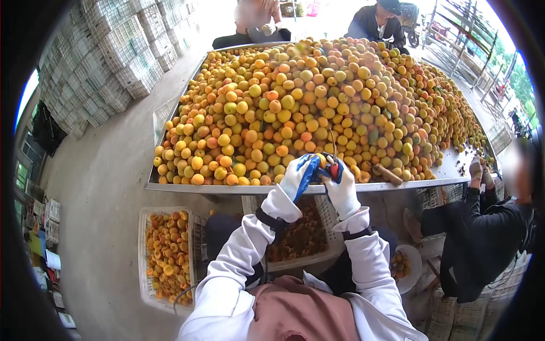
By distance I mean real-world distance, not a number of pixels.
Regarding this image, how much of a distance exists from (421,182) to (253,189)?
2.003 feet

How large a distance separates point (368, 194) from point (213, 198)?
2.960ft

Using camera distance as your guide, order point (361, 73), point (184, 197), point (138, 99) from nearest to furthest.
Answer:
point (361, 73) < point (184, 197) < point (138, 99)

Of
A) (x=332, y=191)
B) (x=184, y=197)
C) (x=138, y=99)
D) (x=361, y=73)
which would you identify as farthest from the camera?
(x=138, y=99)

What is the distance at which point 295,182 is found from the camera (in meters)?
0.363

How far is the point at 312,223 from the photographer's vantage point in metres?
0.833

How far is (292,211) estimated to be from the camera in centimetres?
36.6

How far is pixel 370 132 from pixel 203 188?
2.003 ft

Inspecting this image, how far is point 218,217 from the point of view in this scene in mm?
957

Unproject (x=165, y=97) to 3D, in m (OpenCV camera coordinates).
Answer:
(-1.158, -0.738, 1.388)

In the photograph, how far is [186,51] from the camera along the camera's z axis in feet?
5.943

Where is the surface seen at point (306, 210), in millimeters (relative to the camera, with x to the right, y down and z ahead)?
(142, 210, 877)

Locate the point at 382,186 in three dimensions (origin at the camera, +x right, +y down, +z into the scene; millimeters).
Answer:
(338, 54, 497)

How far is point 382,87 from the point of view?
49.3cm

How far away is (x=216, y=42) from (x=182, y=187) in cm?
125.4

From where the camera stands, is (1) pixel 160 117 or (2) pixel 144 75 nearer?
(1) pixel 160 117

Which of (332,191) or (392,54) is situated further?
(392,54)

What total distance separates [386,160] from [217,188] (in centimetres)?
59.4

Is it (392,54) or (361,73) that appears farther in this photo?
(392,54)

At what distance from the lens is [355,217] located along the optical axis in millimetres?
345

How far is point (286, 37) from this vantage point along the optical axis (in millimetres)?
1074

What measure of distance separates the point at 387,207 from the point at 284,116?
815mm

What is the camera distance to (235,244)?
36.1cm
